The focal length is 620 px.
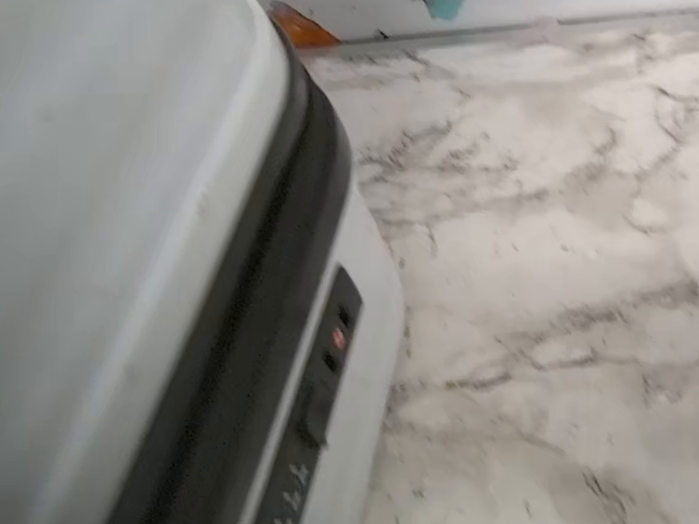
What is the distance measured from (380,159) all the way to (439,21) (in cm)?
13.3

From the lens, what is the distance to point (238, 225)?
18.5 cm

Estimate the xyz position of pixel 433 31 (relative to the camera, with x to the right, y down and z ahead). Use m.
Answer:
(0.064, -0.158, 0.451)

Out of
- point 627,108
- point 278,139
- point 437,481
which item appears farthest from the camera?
point 627,108

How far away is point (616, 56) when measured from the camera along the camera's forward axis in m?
0.354

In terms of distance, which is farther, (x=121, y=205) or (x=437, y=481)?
(x=437, y=481)

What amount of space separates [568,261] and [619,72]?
5.22 inches

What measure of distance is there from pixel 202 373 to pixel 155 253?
0.100ft

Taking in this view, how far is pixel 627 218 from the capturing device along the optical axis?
289mm

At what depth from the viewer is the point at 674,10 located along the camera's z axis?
374 millimetres

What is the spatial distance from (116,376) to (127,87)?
62 millimetres

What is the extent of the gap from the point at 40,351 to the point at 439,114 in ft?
0.922

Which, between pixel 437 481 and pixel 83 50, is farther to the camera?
pixel 437 481

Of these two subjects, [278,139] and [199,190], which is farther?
[278,139]

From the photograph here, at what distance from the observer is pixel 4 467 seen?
13.8cm

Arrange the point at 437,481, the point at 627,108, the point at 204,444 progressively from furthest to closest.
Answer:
the point at 627,108 > the point at 437,481 > the point at 204,444

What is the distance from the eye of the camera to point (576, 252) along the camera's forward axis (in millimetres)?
290

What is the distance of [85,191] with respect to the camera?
15.2cm

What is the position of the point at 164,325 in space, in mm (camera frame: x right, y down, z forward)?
(-41, 14, 164)

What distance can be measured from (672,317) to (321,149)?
0.166 metres

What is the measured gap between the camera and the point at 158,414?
16.2cm

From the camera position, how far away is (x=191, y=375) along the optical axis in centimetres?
17.0

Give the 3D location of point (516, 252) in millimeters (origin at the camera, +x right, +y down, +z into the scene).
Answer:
(85, -5, 303)
